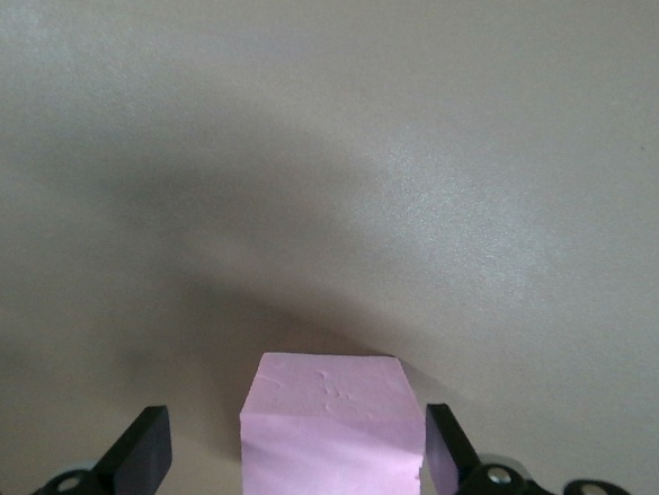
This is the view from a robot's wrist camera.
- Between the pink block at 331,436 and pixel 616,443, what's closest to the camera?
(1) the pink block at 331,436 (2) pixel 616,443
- (1) the pink block at 331,436
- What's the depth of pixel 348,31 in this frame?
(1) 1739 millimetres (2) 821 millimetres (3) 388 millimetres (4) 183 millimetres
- (4) 183 millimetres
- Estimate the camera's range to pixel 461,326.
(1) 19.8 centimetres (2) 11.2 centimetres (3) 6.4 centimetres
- (1) 19.8 centimetres
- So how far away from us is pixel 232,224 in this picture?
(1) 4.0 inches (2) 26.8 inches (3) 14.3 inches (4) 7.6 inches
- (4) 7.6 inches
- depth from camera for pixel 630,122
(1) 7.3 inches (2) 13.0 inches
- (1) 7.3 inches
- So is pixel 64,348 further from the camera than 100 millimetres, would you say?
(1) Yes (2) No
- (1) Yes
